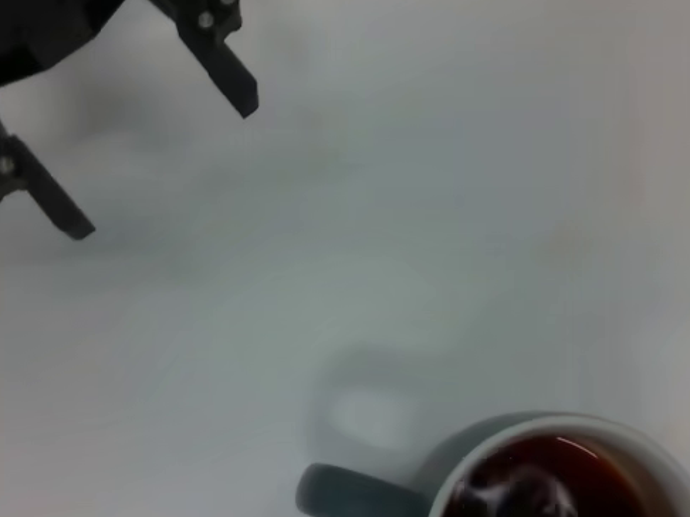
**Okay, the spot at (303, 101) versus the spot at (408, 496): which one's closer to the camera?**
The spot at (408, 496).

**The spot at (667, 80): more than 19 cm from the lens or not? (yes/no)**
yes

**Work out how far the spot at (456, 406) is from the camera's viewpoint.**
31.6 cm or so.

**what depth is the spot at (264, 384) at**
Roughly 32.0 cm from the viewpoint.

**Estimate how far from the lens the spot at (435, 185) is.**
It's about 34.1 cm away.

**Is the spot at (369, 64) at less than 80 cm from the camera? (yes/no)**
yes

